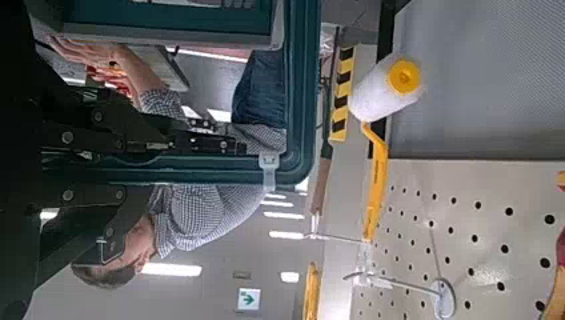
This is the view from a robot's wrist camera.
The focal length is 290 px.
**Give me the range from the camera to the checked shirt at 200,214.**
Roughly 2.7 feet from the viewpoint.

**Checking: how far is the surface at 261,302 from my camera right now?**
It's roughly 10.8 feet from the lens.

**Check: the surface at 459,136 nearer than 0.4 feet to camera? Return a boolean.**
false

**how much farther is the surface at 257,287 compared to the surface at 172,86**
7.0 feet farther.

**hey which is further back, the surface at 209,271 or the surface at 341,87**
The surface at 209,271 lies farther out.

**The surface at 400,106: more than 1 foot from the lens or not? Return a boolean.**
false

